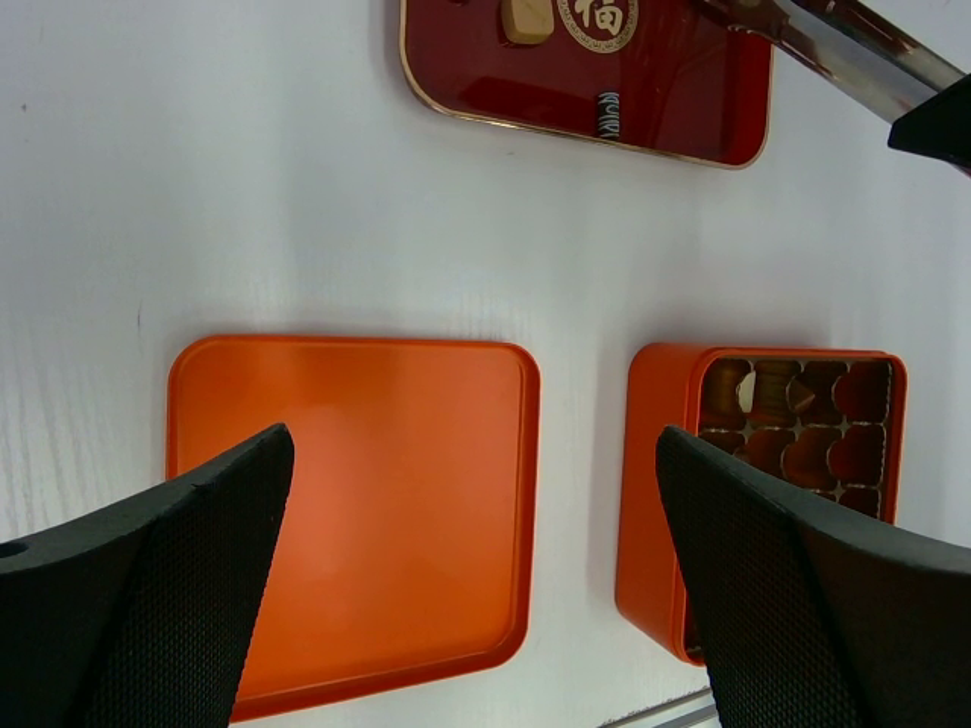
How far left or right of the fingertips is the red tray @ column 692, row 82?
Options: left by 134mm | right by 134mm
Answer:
right by 134mm
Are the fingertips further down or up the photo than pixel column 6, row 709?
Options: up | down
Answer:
up
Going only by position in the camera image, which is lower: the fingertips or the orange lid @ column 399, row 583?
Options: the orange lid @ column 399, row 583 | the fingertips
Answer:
the orange lid @ column 399, row 583
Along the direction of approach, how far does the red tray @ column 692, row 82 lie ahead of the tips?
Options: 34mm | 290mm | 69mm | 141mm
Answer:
290mm
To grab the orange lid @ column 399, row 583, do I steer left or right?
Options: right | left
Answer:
left
